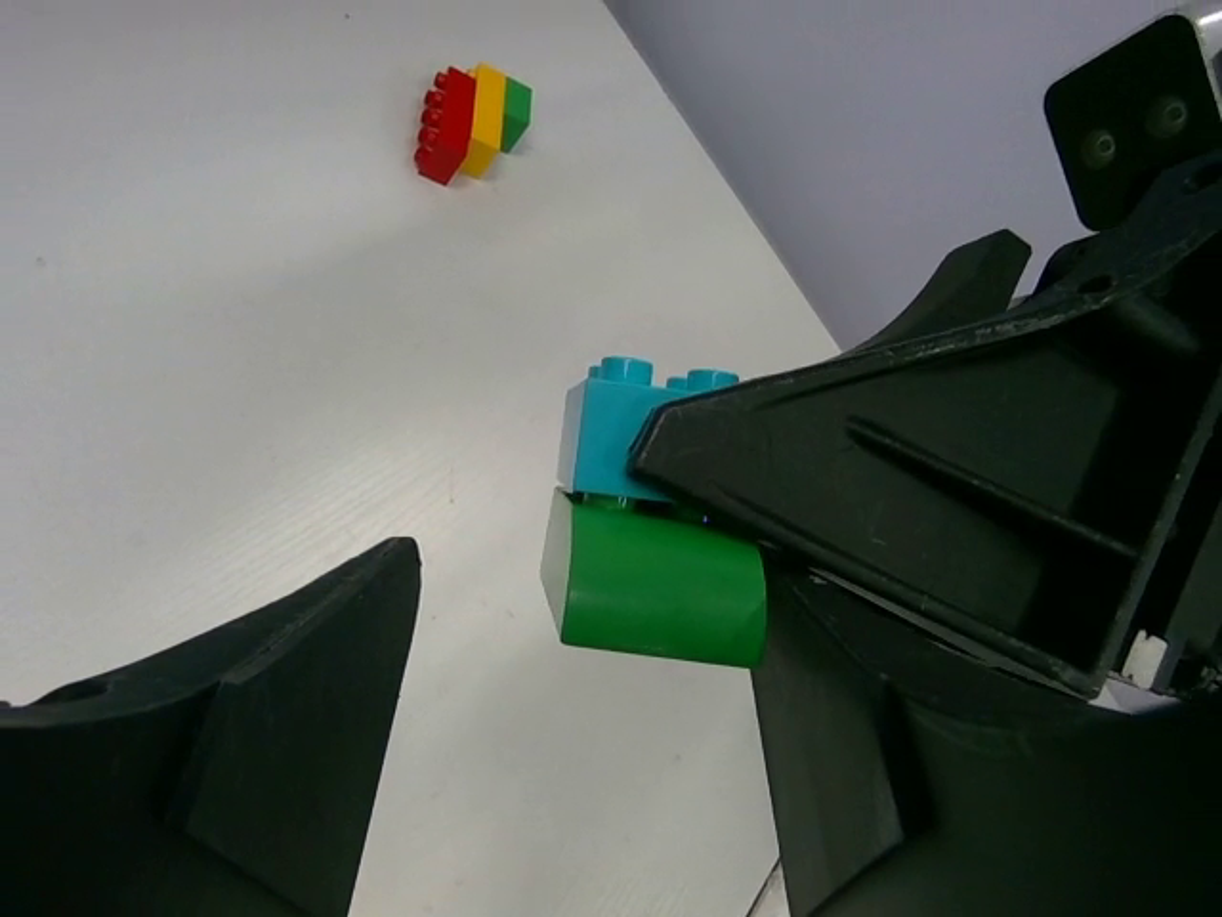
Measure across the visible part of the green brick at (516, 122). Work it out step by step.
True span ~ 4.0 cm
Edge pixels: (514, 145), (520, 82)
Span in pixels = sqrt((520 - 514)**2 + (145 - 82)**2) = 63 px
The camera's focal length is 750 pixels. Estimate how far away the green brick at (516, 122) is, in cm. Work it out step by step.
Depth = focal length * true span / span in pixels = 750 * 4.0 / 63 = 47.6 cm
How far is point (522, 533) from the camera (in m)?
0.415
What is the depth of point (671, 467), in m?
0.116
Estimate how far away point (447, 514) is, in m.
0.394
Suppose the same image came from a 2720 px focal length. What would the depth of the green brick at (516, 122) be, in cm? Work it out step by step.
Depth = focal length * true span / span in pixels = 2720 * 4.0 / 63 = 172.7 cm
